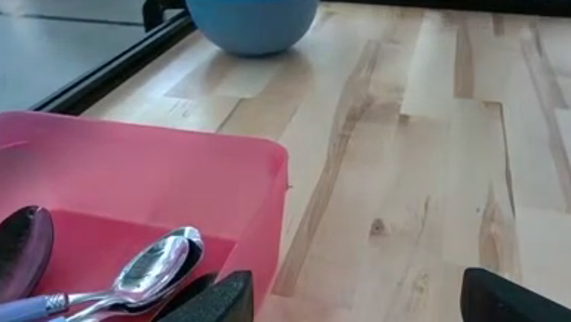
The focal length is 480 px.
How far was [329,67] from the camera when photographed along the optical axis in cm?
51.0

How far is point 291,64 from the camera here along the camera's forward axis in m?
0.521

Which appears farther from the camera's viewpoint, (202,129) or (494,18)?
(494,18)

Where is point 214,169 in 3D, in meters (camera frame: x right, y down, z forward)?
(-0.039, 0.005, 0.270)

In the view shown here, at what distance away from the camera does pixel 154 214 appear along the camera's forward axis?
301 millimetres

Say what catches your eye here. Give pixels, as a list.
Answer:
- pink bin (60, 217)

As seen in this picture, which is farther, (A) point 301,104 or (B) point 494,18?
(B) point 494,18

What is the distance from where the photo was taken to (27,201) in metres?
0.319

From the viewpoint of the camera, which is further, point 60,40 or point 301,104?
point 60,40

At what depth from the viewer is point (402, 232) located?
28.8 centimetres

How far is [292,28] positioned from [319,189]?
239mm

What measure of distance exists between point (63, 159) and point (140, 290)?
109 millimetres

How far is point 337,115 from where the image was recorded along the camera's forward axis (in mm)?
422

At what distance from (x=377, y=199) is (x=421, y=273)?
71 millimetres

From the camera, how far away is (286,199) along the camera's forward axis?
0.324 metres

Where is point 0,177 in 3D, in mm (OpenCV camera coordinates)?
(-175, 11, 305)

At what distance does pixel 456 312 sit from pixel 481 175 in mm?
131

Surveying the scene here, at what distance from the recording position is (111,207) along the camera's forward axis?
0.308 meters
